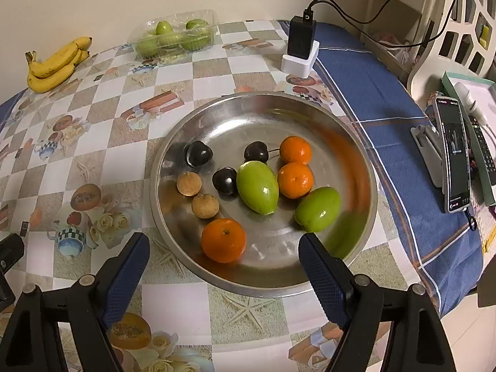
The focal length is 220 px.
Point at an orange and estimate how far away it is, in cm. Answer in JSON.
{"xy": [222, 235], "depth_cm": 18.2}
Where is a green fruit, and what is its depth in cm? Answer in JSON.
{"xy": [256, 181], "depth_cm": 20.4}
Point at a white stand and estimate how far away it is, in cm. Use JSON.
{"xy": [296, 66], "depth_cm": 32.2}
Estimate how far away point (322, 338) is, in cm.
14.3
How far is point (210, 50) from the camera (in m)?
0.40
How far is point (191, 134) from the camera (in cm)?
26.2
